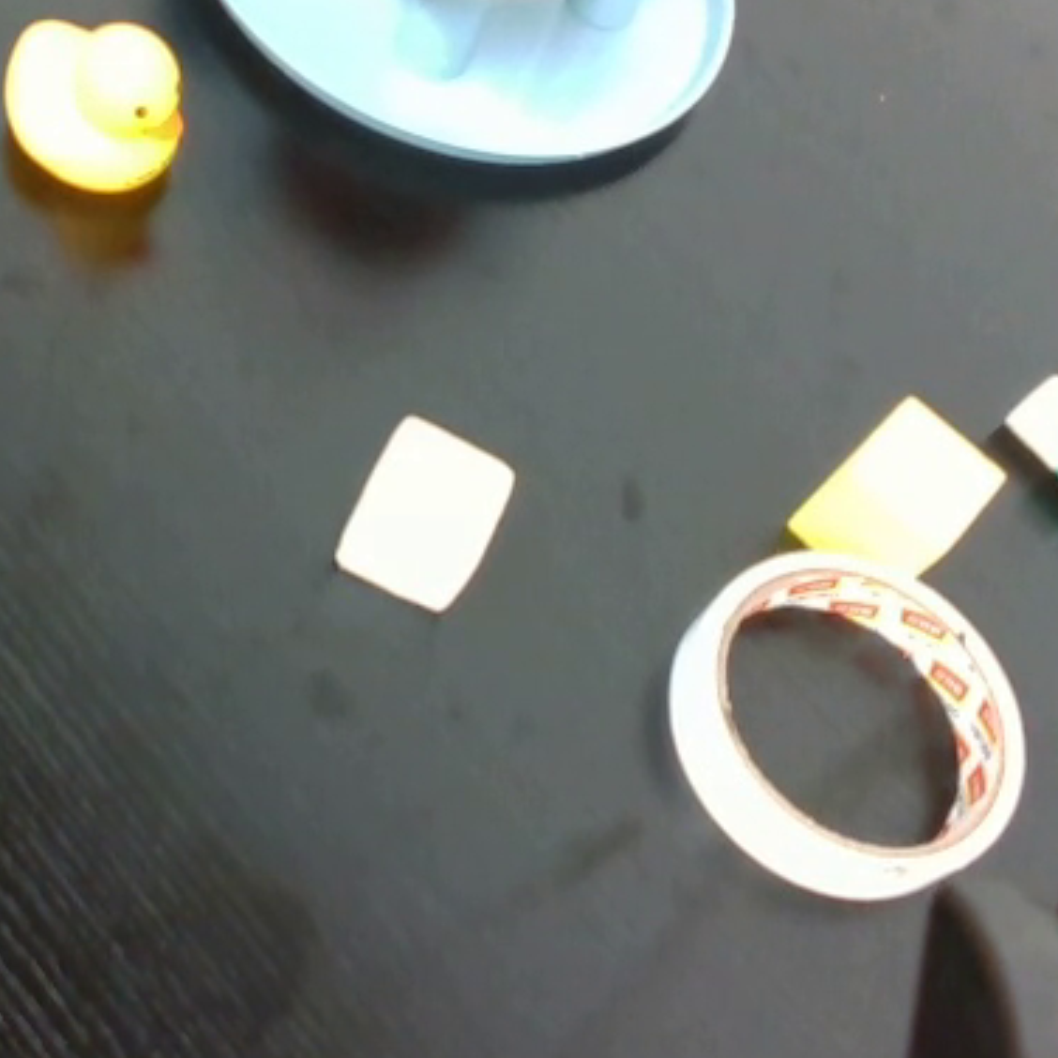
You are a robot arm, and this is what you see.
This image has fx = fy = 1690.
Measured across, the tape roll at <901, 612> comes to 9.6 cm.
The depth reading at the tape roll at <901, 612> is 49.8 cm.
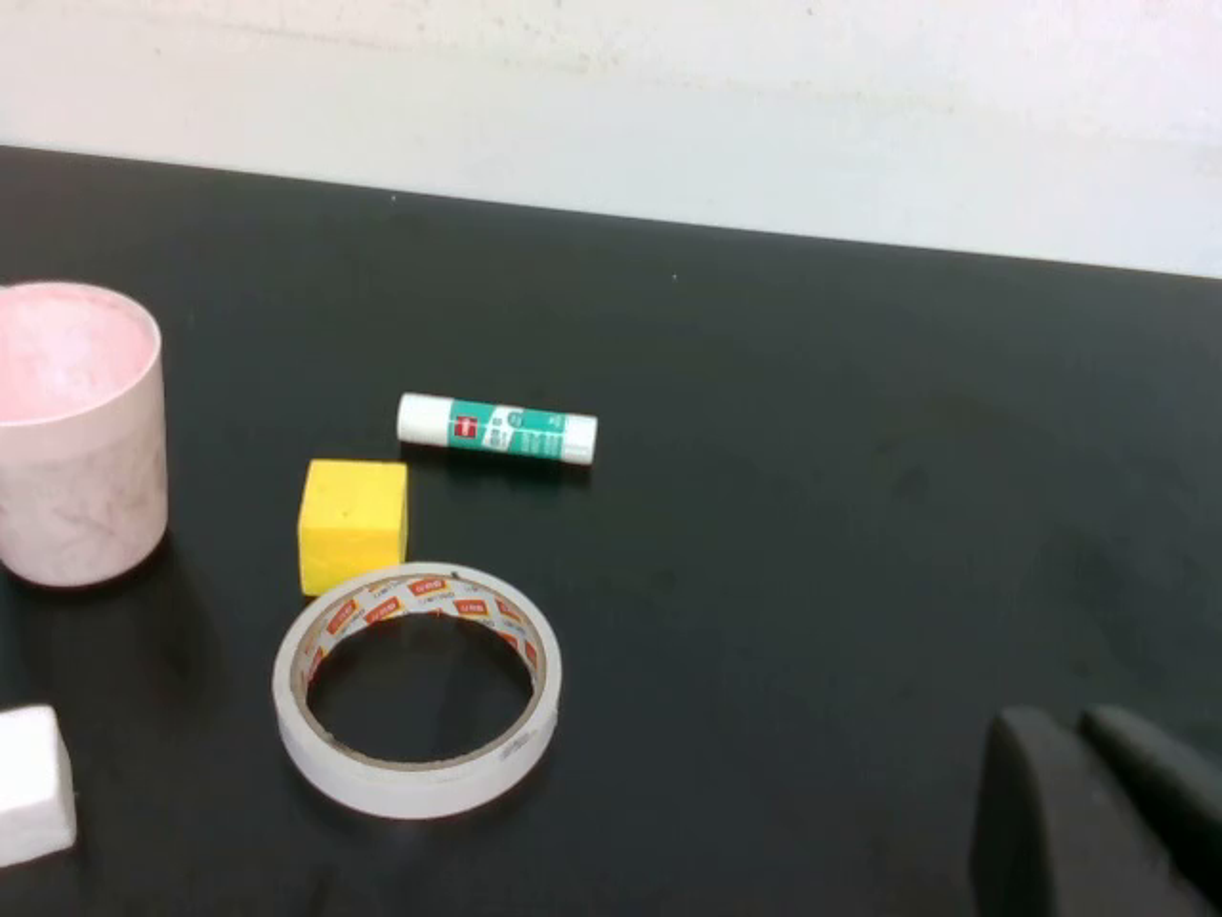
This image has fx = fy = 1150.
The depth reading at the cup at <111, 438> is 39.7 cm.
